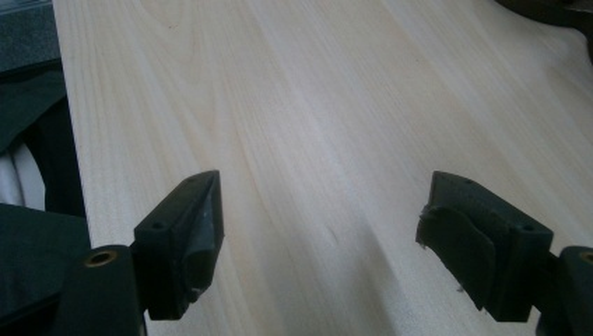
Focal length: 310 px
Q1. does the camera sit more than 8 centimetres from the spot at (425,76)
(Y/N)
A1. Y

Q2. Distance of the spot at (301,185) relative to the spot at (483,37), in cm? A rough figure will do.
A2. 15 centimetres

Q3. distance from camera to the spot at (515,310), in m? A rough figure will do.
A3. 0.07 metres

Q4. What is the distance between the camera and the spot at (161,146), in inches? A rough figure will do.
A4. 6 inches

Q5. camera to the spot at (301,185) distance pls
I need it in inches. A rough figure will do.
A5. 6 inches

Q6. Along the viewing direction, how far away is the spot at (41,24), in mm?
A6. 953 millimetres

